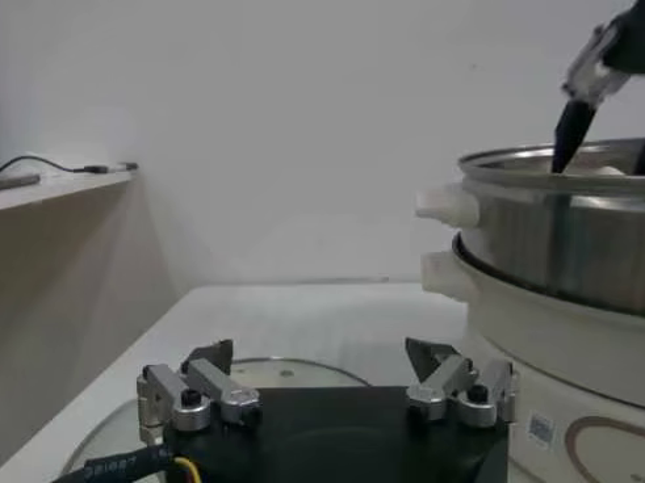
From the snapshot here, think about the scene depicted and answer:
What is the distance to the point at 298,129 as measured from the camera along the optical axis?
0.670m

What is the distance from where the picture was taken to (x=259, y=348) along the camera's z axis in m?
0.520

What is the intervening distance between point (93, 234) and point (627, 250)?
2.527 ft

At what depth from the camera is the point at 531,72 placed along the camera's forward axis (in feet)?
2.027

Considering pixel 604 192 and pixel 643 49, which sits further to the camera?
pixel 643 49

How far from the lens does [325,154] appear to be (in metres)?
0.676

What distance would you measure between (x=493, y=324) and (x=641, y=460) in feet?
0.356

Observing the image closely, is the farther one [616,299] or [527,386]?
[527,386]

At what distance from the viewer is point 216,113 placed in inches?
26.69

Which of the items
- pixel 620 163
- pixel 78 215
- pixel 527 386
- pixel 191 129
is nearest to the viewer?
pixel 527 386

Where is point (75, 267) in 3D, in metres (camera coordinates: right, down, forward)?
(-0.457, 0.047, 0.769)

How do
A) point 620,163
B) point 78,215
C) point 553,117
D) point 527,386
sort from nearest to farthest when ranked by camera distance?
1. point 527,386
2. point 620,163
3. point 553,117
4. point 78,215

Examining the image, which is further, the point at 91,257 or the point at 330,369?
the point at 91,257

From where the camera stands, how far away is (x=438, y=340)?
1.694ft

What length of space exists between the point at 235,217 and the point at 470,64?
42.3 centimetres

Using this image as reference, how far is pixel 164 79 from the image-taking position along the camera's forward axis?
0.674 metres

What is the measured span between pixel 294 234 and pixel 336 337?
9.03 inches

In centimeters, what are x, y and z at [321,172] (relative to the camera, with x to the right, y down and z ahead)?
(-0.4, -10.8, 68.4)

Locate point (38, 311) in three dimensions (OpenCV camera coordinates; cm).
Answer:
(-55.0, 13.6, 79.8)

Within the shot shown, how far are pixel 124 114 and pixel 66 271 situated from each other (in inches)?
12.30

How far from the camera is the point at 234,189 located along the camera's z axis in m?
0.705

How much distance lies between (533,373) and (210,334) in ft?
1.314

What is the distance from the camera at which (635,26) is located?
310 mm
